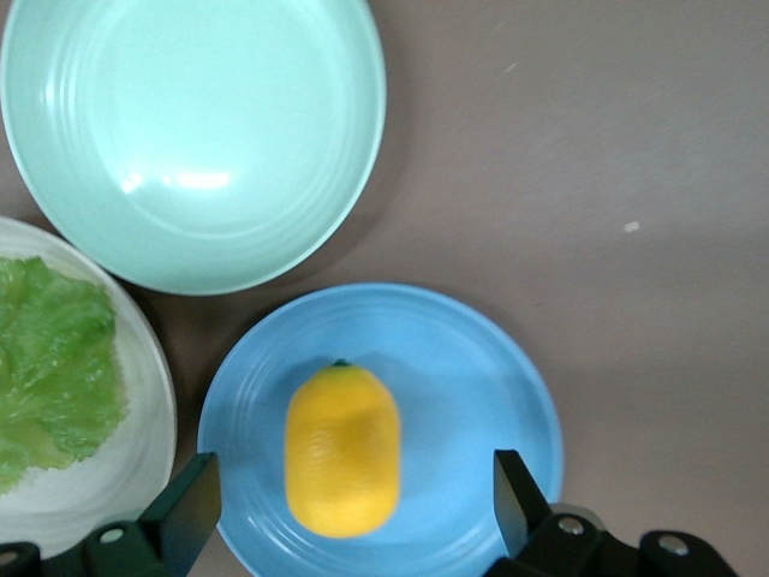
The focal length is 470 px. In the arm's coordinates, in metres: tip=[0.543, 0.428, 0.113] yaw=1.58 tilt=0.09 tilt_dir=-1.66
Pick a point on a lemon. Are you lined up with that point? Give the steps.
Lemon: pixel (343, 450)
Where the gripper would land: (376, 394)
Gap right in the picture ~ -0.014 m
Gap up in the picture ~ -0.022 m
Picture right, in the arm's axes = (cos(yaw), sin(yaw)) = (cos(1.58), sin(1.58)) = (-0.009, 1.000)
Picture up, in the arm's axes = (-sin(yaw), cos(yaw)) = (-1.000, -0.009)
Move = gap right * picture right + gap up * picture up = -0.014 * (-0.009, 1.000) + (-0.022) * (-1.000, -0.009) = (0.022, -0.014) m
New position = tip + move = (0.543, 0.428) + (0.022, -0.014) = (0.565, 0.414) m
Distance to move = sqrt(0.022**2 + (-0.014)**2) = 0.026 m
Lined up (within 0.02 m)? 0.026 >= 0.02, so no
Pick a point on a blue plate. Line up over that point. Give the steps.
Blue plate: pixel (481, 373)
Where the gripper would land: (376, 394)
Gap right in the picture ~ 0.055 m
Gap up in the picture ~ 0.003 m
Picture right, in the arm's axes = (cos(yaw), sin(yaw)) = (cos(1.58), sin(1.58)) = (-0.009, 1.000)
Picture up, in the arm's axes = (-sin(yaw), cos(yaw)) = (-1.000, -0.009)
Move = gap right * picture right + gap up * picture up = 0.055 * (-0.009, 1.000) + 0.003 * (-1.000, -0.009) = (-0.003, 0.055) m
New position = tip + move = (0.543, 0.428) + (-0.003, 0.055) = (0.540, 0.483) m
Distance to move = sqrt((-0.003)**2 + 0.055**2) = 0.055 m
Lined up to begin with (within 0.02 m)? 0.055 >= 0.02, so no
